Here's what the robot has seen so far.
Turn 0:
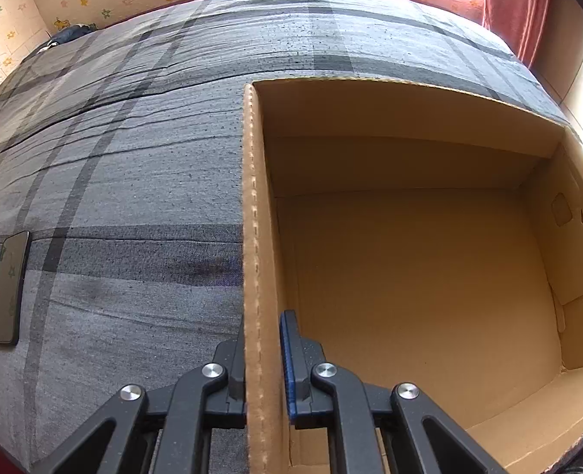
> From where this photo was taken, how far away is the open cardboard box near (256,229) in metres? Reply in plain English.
Its depth is about 0.087 m.
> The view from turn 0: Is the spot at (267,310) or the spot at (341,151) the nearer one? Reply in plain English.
Going with the spot at (267,310).
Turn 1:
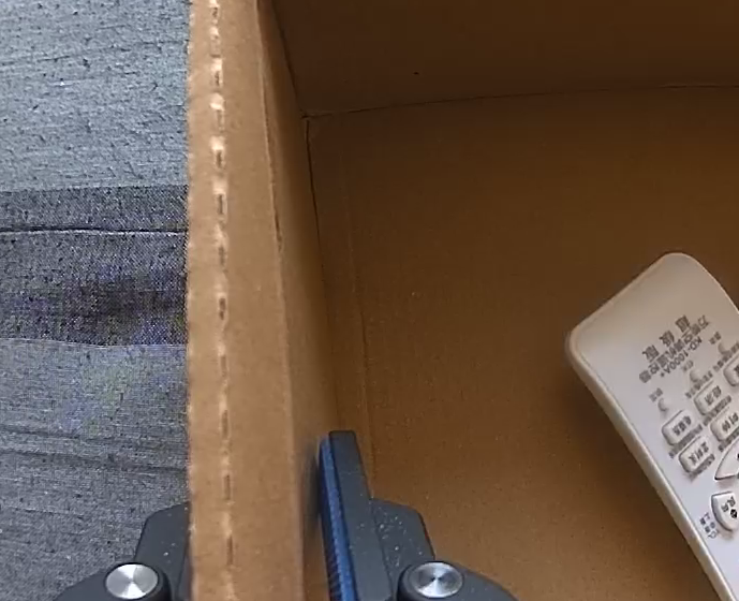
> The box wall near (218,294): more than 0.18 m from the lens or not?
Nope
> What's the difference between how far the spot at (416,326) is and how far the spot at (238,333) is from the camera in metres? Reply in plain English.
0.109 m farther.
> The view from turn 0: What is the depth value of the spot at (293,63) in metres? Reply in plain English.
Around 0.330 m.
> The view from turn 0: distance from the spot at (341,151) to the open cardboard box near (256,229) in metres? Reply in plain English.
Just about 0.116 m.
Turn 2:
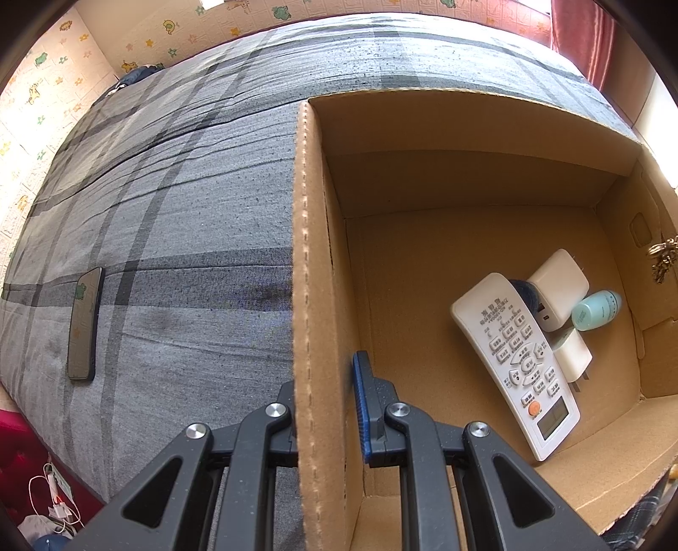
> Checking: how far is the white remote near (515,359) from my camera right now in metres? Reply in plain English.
Approximately 0.128 m.
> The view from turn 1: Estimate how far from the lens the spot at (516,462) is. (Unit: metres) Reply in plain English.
Around 0.171 m.
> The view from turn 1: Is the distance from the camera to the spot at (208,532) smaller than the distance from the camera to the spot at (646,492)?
Yep
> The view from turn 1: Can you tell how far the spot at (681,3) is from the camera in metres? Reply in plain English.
It's roughly 0.162 m from the lens.
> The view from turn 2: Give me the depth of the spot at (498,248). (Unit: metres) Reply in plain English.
Somewhere near 0.175 m.
